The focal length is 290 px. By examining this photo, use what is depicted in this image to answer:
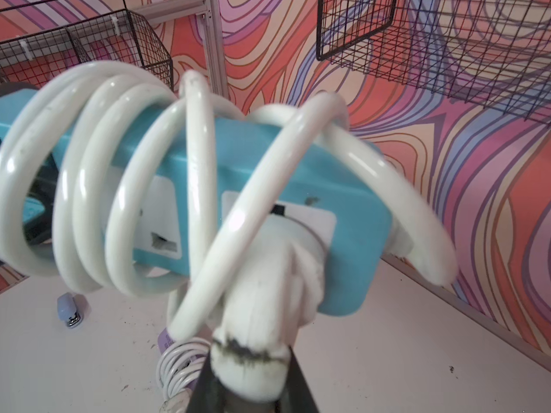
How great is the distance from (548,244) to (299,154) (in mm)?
526

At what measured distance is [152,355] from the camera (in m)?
0.465

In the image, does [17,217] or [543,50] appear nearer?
[17,217]

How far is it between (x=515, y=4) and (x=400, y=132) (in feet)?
0.657

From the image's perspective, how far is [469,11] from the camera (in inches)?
14.55

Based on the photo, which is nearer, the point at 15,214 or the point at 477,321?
the point at 15,214

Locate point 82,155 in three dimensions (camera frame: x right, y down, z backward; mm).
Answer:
(-56, -14, -79)

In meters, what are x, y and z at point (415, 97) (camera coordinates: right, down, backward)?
(0.212, -0.158, -0.468)

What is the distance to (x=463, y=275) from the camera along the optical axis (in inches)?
21.73

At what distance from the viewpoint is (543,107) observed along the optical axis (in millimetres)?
375

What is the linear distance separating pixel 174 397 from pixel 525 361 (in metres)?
0.502

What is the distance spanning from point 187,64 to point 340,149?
70.1 centimetres

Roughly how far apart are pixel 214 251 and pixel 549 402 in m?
0.583

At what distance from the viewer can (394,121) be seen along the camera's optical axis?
0.507 meters

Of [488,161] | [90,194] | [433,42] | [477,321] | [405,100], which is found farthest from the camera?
[477,321]

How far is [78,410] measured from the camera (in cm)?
41.2

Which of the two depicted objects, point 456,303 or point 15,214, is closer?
point 15,214

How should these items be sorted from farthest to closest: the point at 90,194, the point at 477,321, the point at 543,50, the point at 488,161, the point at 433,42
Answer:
the point at 477,321, the point at 488,161, the point at 433,42, the point at 543,50, the point at 90,194

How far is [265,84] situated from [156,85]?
60.9 cm

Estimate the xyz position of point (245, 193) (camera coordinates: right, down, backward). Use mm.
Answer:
(-8, -3, -68)

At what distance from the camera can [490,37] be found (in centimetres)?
37.0

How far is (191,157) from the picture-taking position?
0.244ft

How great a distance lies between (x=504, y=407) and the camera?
0.439 meters
